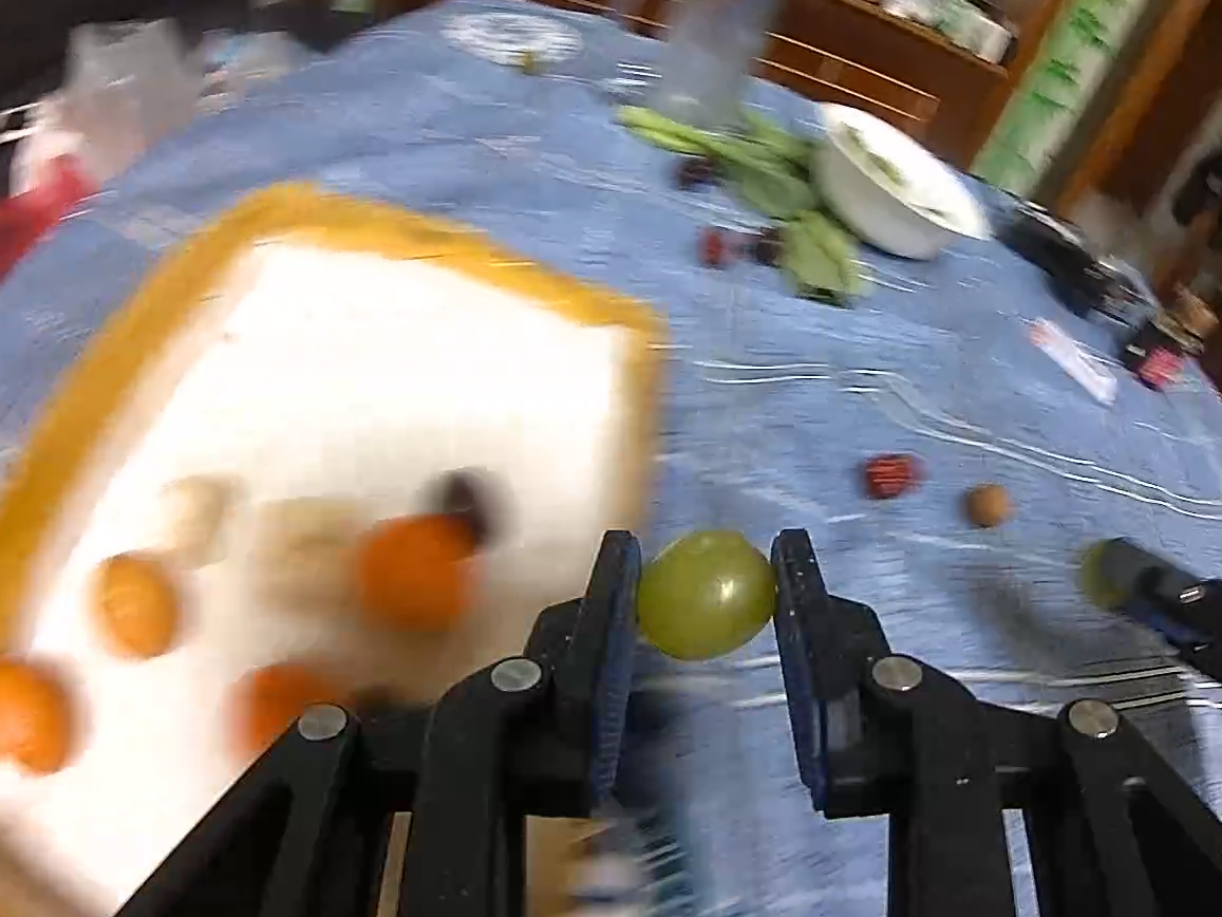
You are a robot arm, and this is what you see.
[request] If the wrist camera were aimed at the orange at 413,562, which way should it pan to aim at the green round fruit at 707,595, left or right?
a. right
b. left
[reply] a
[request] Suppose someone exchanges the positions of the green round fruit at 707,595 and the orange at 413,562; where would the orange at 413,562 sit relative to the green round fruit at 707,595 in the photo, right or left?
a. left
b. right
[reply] b
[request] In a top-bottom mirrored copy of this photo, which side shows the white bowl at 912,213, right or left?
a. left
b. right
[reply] b
